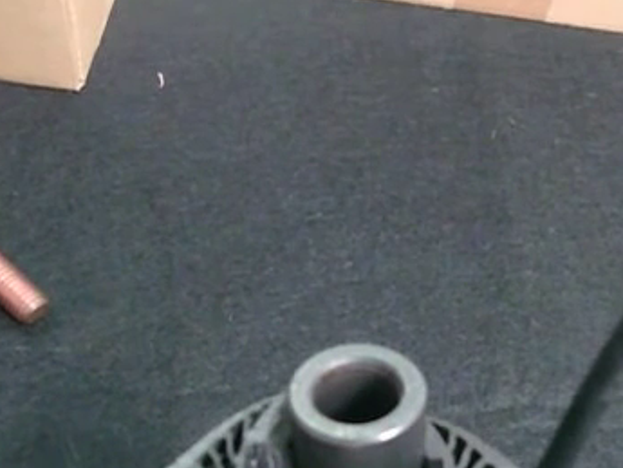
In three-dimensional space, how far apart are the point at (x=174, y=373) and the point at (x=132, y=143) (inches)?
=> My estimate is 3.6 inches.
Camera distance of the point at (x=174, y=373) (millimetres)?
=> 222 millimetres.
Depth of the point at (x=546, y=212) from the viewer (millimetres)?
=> About 278 millimetres.
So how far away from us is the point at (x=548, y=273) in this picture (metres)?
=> Looks like 0.259 metres.
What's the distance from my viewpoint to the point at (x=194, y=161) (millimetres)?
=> That's 277 millimetres.
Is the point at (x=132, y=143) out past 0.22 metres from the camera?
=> yes
